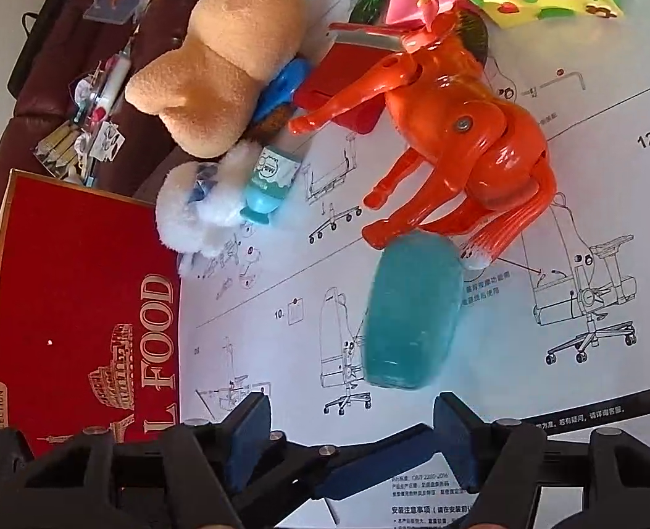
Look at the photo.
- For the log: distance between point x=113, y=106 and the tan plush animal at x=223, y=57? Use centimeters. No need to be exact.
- 141 cm.
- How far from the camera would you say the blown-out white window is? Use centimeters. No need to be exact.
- I don't see any blown-out white window in this image.
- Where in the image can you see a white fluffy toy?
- x=197, y=206
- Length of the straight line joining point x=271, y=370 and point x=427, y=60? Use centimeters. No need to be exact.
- 23 cm.
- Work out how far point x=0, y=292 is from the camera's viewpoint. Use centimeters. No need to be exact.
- 34 cm.
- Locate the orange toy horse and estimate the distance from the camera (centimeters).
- x=458, y=138, 17 cm
